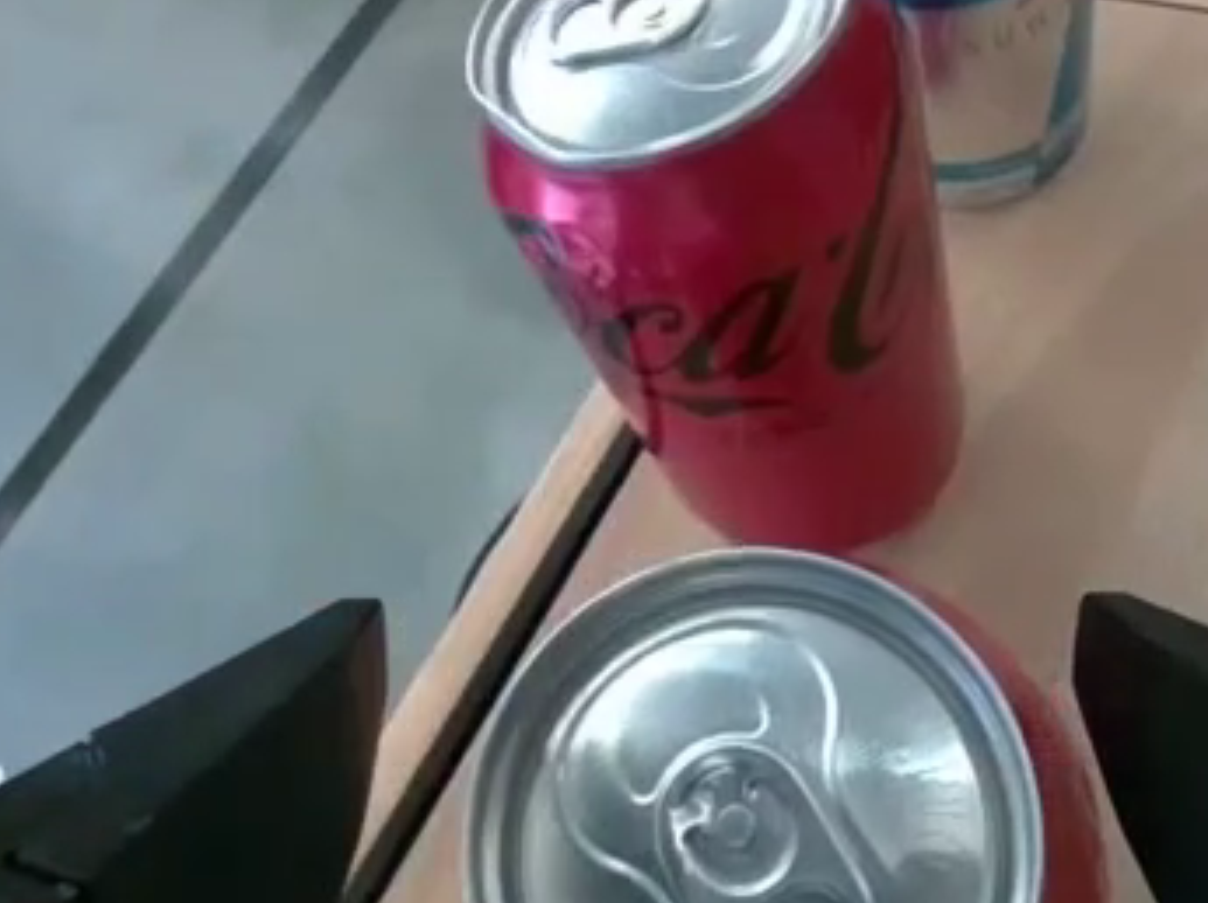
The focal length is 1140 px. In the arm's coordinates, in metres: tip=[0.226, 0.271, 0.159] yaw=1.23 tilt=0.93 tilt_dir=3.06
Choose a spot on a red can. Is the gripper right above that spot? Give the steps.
Red can: at (758, 862)
Spot straight below the gripper: (743, 653)
Gap right in the image: about 0.005 m
Gap up in the image: about -0.023 m
Image right, in the arm's axes = (cos(yaw), sin(yaw)) = (cos(1.23), sin(1.23)) = (0.334, 0.942)
Image up, in the arm's axes = (-sin(yaw), cos(yaw)) = (-0.942, 0.334)
Move = gap right * image right + gap up * image up = 0.005 * (0.334, 0.942) + (-0.023) * (-0.942, 0.334) = (0.023, -0.003) m
Goal = tip + move = (0.226, 0.271) + (0.023, -0.003) = (0.249, 0.268) m
Distance to move = sqrt(0.023^2 + (-0.003)^2) = 0.023 m
Lined up (within 0.02 m)? 0.023 >= 0.02, so no
